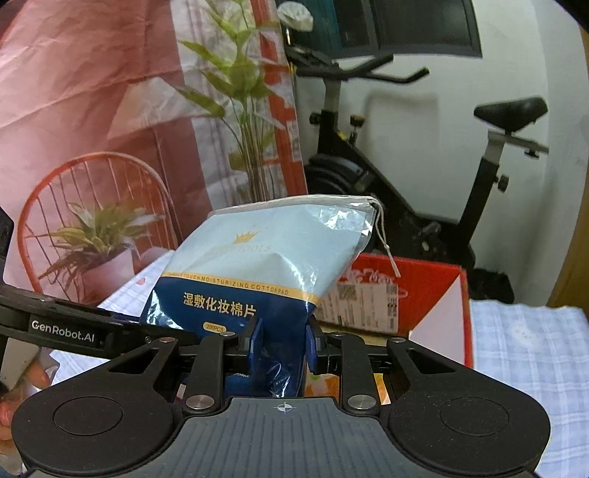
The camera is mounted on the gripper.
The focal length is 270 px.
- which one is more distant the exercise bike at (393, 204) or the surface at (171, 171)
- That would be the exercise bike at (393, 204).
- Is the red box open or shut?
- The red box is open.
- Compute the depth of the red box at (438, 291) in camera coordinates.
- Roughly 11 in.
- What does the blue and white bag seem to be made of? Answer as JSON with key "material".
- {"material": "plastic"}
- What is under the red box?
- a checked cloth
